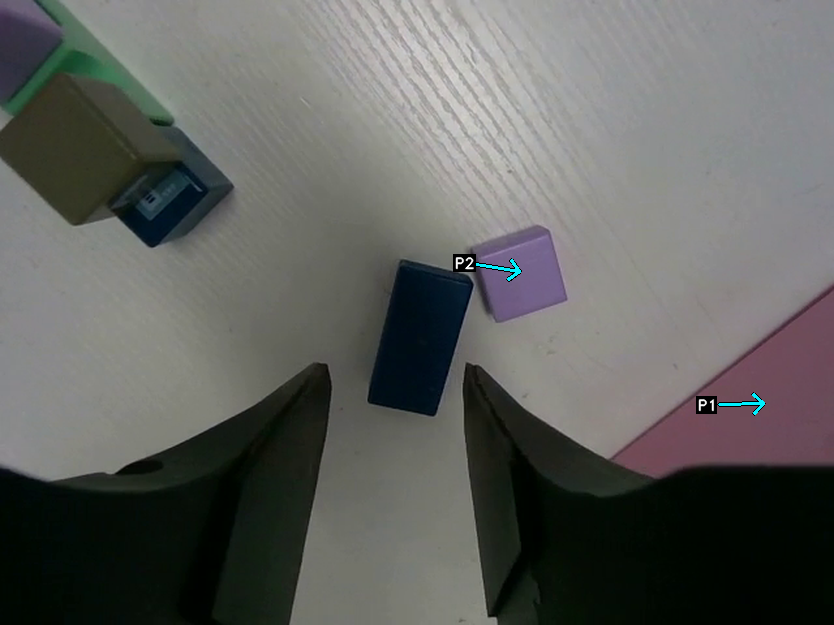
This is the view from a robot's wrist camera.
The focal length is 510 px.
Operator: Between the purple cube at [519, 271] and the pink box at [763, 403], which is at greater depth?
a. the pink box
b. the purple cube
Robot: a
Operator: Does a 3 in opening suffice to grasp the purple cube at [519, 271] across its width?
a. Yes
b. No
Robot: a
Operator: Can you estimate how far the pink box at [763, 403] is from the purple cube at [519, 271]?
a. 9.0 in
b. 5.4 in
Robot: b
